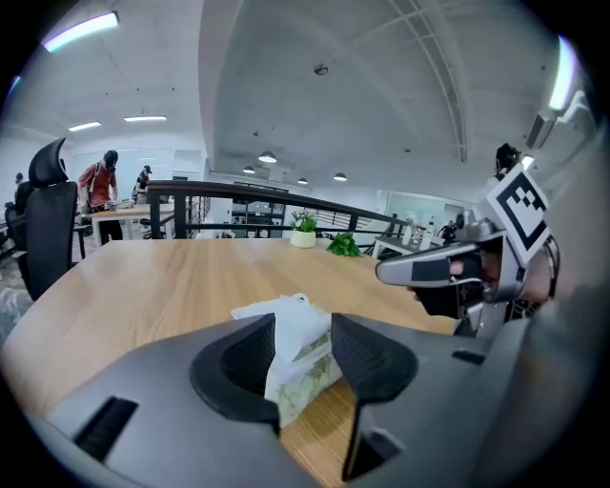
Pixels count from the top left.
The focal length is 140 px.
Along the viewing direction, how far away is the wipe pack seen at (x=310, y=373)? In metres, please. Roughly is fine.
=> 0.10 metres.
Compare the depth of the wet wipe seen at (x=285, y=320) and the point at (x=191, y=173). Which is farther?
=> The point at (x=191, y=173).
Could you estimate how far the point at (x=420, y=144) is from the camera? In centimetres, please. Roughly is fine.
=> 304 centimetres.
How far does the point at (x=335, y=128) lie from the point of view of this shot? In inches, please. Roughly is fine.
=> 132 inches.
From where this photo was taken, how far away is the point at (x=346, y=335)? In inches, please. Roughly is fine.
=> 3 inches.
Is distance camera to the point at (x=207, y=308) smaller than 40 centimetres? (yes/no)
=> Yes.
